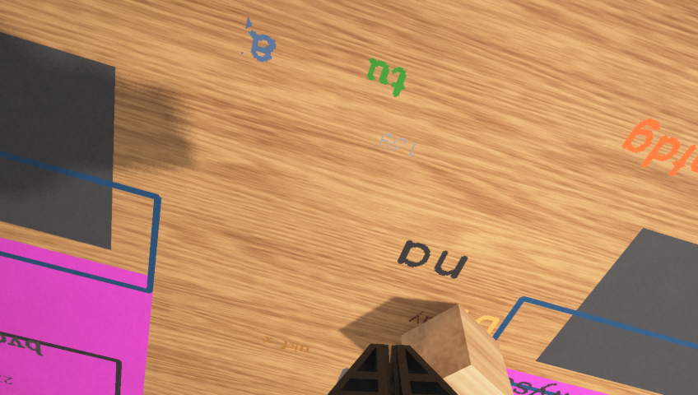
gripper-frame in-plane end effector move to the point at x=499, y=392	5.0 cm to the right and 7.1 cm down
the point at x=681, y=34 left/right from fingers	9.1 cm to the right
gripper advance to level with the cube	4.9 cm
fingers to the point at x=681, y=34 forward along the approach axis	7.3 cm
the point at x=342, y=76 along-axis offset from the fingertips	7.6 cm
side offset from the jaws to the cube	3.4 cm to the right
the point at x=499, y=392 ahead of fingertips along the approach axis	4.2 cm
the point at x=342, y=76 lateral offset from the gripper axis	1.4 cm to the left
